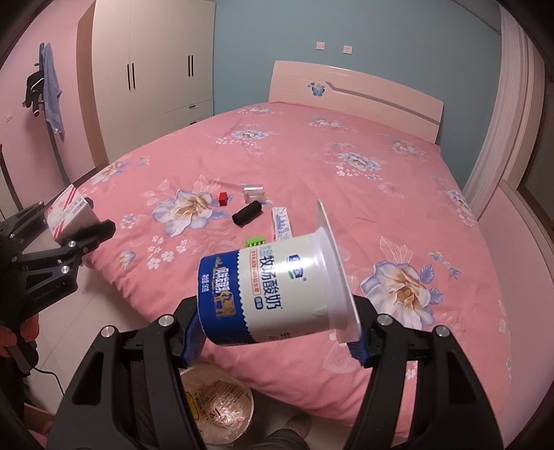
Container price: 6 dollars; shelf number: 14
Query: Which is closer: the point located at (x=277, y=294), the small block located at (x=223, y=197)?
Result: The point located at (x=277, y=294)
Query: Of the two, the bowl located at (x=218, y=405) and the bed located at (x=346, y=166), which one is farther back?
Result: The bed
Query: Could you estimate how far the narrow box located at (x=282, y=223) is from the camera? I need it in mm.
Result: 502 mm
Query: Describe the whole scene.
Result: A bedroom has a large bed with a pink floral cover, a pale headboard and a blue-grey wall behind it. Several small items lie on the bed, and black grippers hold a white and blue container in front. Another black robotic hand at the left holds a white and red item.
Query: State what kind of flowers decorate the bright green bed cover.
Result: The cover is pink, not green, with large pale flowers.
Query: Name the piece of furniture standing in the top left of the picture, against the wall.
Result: A pale wardrobe
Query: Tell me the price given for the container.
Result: The container's price is 6 dollars.
Query: What's the camera's distance to point (x=450, y=248)? I need it in mm.
Result: 511 mm
